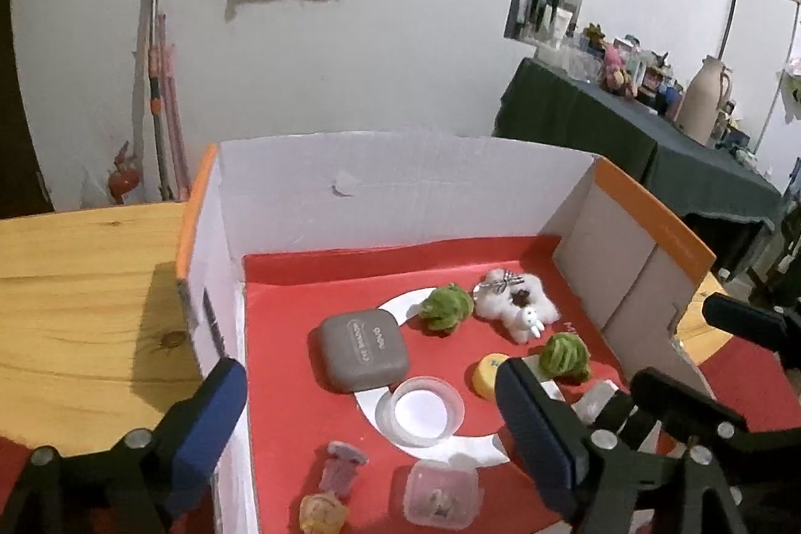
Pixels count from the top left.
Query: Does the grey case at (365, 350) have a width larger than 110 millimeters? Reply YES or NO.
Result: NO
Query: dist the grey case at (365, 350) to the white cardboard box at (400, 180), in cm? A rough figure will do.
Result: Looks like 11 centimeters.
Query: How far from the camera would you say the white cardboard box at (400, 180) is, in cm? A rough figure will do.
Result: Maybe 24 centimeters.
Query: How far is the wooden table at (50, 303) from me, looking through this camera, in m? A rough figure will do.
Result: Its depth is about 0.22 meters.
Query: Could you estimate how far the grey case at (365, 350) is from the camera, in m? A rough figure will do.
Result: Looks like 0.21 meters.
